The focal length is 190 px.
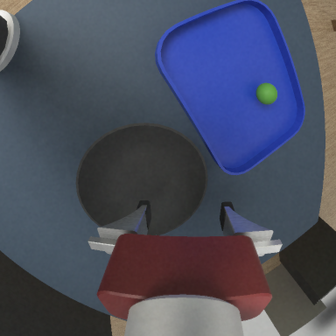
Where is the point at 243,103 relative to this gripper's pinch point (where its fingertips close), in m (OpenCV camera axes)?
(0.097, -0.133, 0.099)

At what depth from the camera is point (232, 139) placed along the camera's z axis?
0.278 meters

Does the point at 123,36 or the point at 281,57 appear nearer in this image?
the point at 123,36

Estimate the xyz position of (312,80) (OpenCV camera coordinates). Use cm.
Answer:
(27.3, -17.1, 25.7)

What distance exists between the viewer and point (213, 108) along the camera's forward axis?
250mm

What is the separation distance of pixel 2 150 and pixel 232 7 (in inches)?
15.43

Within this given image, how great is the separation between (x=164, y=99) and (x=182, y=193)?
13.9 cm

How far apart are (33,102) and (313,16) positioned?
1927 mm

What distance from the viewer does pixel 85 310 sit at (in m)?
0.517

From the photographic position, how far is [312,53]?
23.1 centimetres

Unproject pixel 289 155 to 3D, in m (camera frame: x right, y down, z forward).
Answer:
(0.243, -0.026, 0.323)

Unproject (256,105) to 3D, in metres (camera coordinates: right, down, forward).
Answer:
(0.135, -0.098, 0.259)

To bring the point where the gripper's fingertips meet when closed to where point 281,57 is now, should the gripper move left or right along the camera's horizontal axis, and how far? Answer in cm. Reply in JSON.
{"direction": "right", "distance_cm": 16.3}

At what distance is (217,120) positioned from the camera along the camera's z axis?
0.848 ft

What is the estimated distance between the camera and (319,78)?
257mm

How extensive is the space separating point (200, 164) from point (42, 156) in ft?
0.742

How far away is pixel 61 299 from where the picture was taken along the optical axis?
460mm

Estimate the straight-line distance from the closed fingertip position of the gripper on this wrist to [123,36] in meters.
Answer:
0.211

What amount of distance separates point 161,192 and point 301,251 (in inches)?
104.27

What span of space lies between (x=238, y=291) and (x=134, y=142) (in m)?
0.212

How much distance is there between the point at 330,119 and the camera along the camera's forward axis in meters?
1.356

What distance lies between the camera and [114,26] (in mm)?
179

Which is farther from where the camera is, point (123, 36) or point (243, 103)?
point (243, 103)
